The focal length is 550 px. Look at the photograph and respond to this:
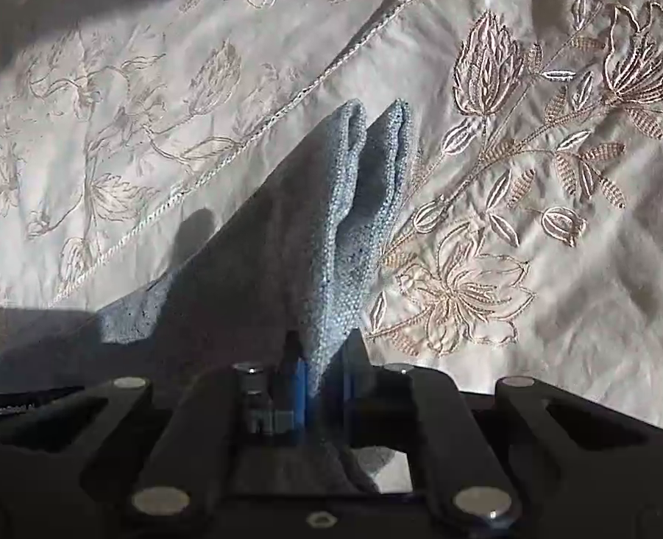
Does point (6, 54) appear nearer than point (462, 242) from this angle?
No

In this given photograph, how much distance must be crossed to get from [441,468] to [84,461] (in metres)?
0.05

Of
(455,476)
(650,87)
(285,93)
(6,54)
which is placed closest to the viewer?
(455,476)

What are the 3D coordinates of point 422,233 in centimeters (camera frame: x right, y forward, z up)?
(4.5, 26.9, 1.7)

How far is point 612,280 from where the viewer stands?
0.22 metres

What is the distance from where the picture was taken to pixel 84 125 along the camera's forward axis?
1.435ft

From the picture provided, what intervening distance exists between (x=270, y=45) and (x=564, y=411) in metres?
0.34

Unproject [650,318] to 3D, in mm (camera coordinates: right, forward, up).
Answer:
(136, 205, -24)

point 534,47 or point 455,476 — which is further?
point 534,47

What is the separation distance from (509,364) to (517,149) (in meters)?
0.10

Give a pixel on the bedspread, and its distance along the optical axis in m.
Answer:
(640, 242), 0.213 m

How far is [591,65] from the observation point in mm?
226

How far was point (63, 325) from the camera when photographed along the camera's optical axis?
1.247ft

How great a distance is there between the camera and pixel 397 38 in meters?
0.29

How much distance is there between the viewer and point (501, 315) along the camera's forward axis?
0.24 metres

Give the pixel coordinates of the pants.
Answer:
[353,198]

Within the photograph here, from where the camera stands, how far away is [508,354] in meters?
0.23

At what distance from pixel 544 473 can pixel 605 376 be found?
0.17m

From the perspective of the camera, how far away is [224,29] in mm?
383
